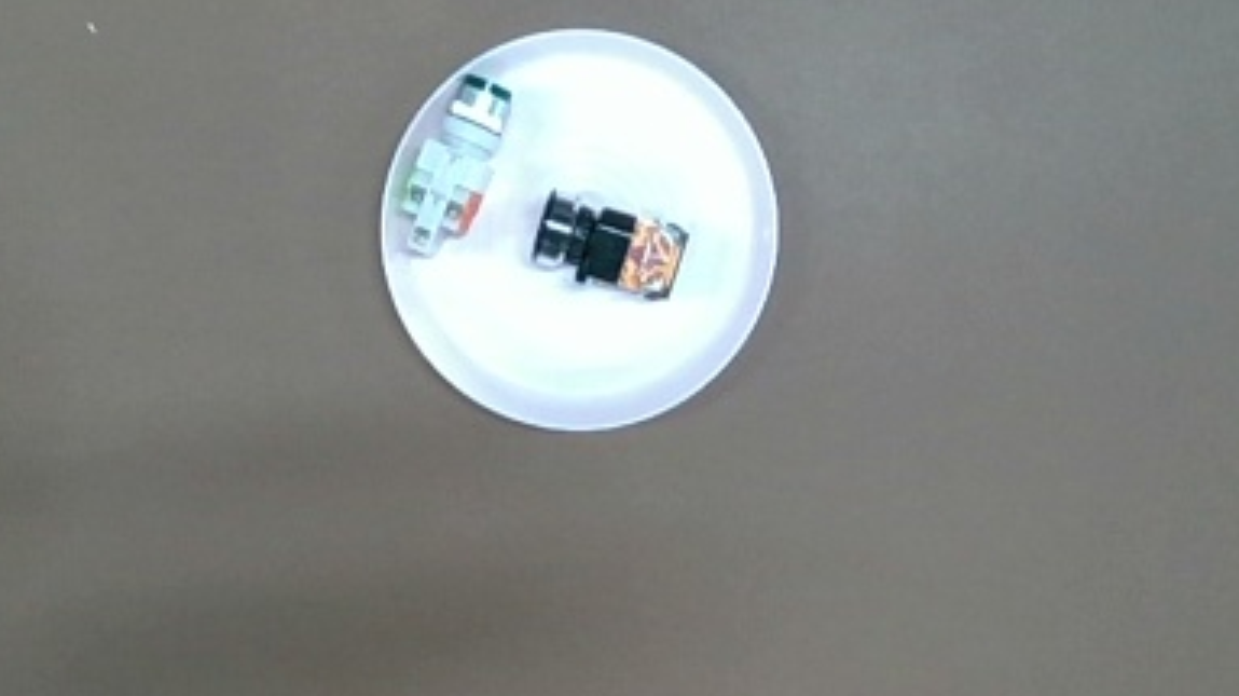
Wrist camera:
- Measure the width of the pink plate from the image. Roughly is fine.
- 184 mm
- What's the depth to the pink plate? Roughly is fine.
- 604 mm
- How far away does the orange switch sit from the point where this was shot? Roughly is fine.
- 569 mm
